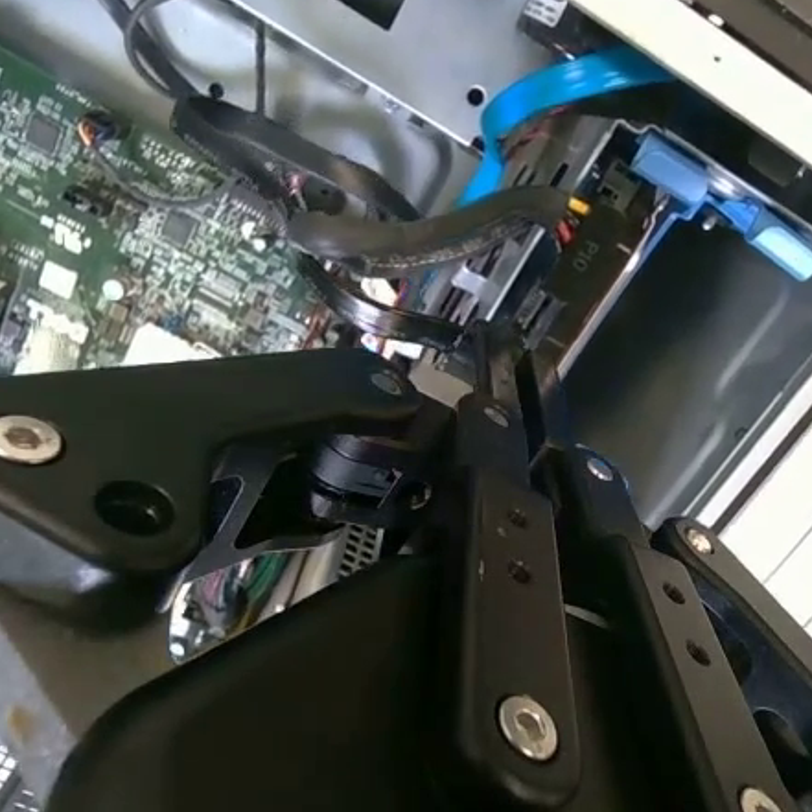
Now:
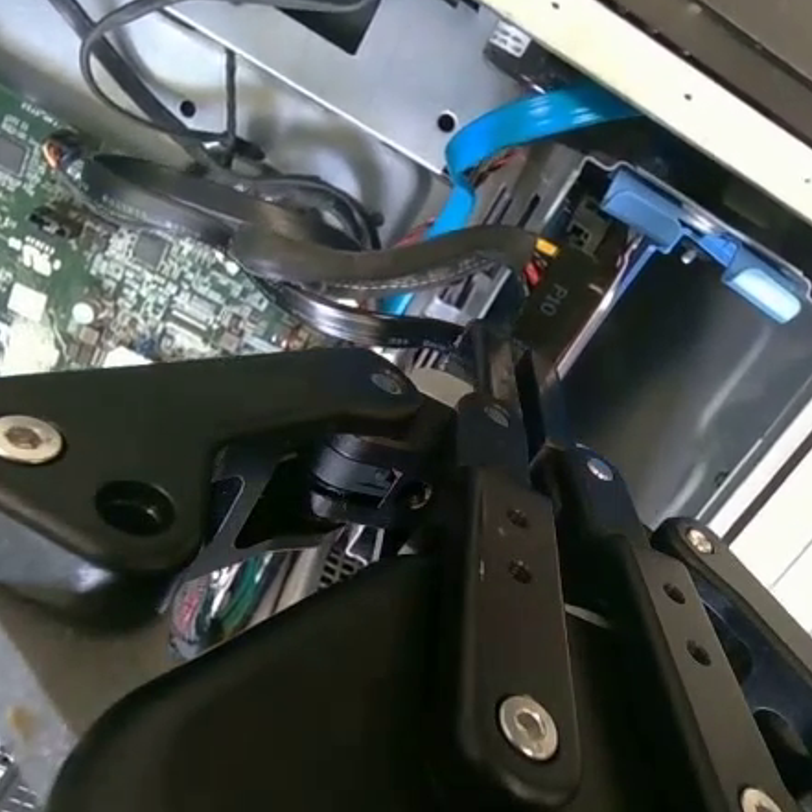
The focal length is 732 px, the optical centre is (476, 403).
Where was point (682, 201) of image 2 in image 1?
[707, 164]
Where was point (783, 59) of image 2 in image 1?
[807, 23]
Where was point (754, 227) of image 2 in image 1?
[776, 187]
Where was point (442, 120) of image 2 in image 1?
[472, 94]
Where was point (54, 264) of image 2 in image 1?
[84, 242]
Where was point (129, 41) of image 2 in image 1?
[160, 25]
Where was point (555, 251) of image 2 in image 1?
[587, 209]
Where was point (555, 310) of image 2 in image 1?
[586, 265]
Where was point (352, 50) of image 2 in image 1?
[386, 26]
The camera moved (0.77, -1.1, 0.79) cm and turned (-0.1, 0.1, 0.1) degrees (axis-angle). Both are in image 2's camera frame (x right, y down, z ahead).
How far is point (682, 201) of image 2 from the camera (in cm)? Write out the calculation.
Match in image 1: (707, 164)
Lens distortion: small
Without the rotation = (707, 164) rotated by (0.1, -0.1, -0.1) degrees = (705, 162)
Shift in y = 162 - 201 = -39 px
Pixels from centre = 162 - 403 = -241 px
Depth = (focal length * move down - pixels from centre * move ahead) / shift = (732 * (-1.1) - (-241) * 0.79) / (-39) = (-805.2 - (-190.39)) / (-39) = -614.81 / (-39) = 15.8 cm
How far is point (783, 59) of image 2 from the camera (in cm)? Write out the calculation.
Match in image 1: (807, 23)
Lens distortion: small
Without the rotation = (807, 23) rotated by (0.1, -0.1, -0.1) degrees = (805, 21)
Shift in y = 21 - 59 = -38 px
Pixels from centre = 21 - 403 = -382 px
Depth = (focal length * move down - pixels from centre * move ahead) / shift = (732 * (-1.1) - (-382) * 0.79) / (-38) = (-805.2 - (-301.78)) / (-38) = -503.42 / (-38) = 13.2 cm
